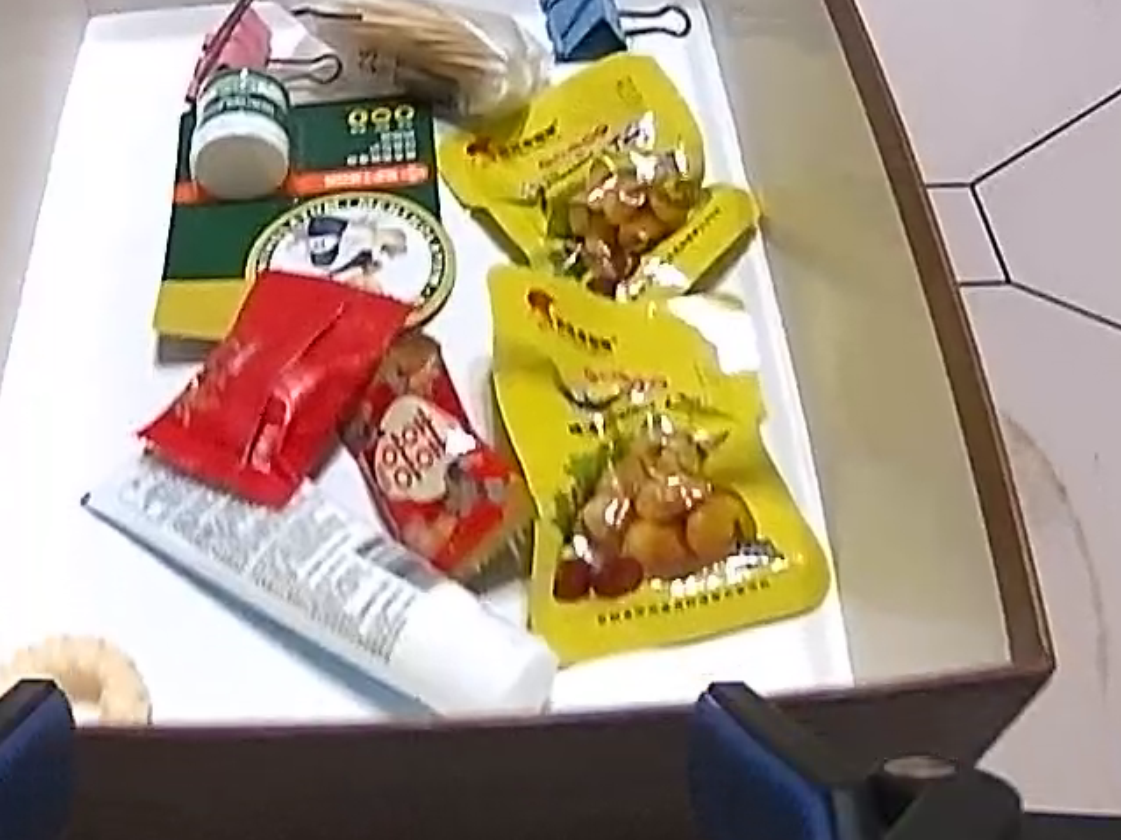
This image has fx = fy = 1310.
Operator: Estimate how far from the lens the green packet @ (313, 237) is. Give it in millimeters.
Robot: ~412 millimeters
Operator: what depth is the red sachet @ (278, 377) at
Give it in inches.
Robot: ~14 inches
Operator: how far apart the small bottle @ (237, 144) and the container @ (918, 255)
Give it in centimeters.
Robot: ~22 centimeters
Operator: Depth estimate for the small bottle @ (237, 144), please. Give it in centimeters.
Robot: ~41 centimeters
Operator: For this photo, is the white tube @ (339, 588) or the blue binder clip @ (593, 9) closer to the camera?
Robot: the white tube
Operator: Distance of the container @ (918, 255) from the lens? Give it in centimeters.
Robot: ~25 centimeters
